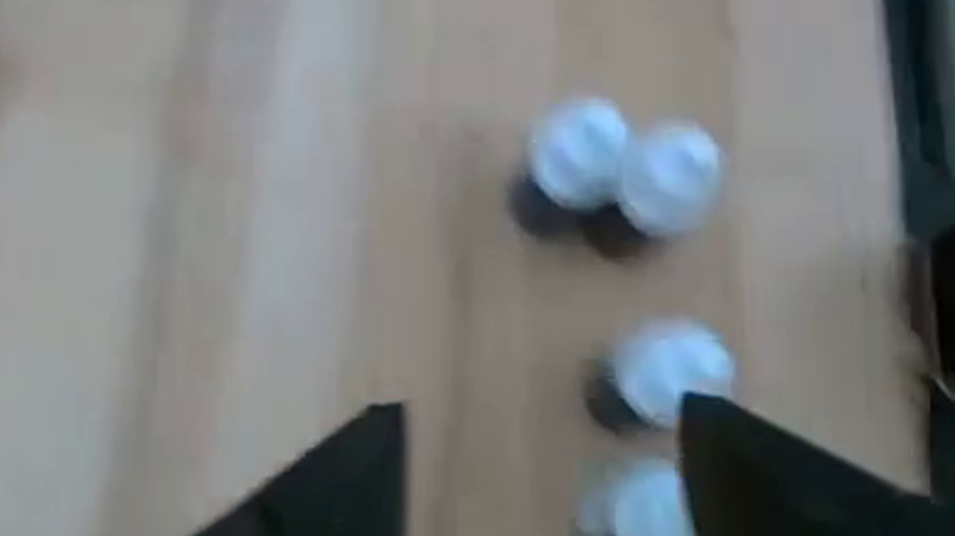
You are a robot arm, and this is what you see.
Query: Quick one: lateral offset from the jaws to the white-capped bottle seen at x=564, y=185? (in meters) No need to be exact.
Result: 0.01 metres right
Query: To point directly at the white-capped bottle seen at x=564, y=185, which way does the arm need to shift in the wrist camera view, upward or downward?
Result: up
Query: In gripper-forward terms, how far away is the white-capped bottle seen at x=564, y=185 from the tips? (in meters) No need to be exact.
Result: approximately 0.06 metres
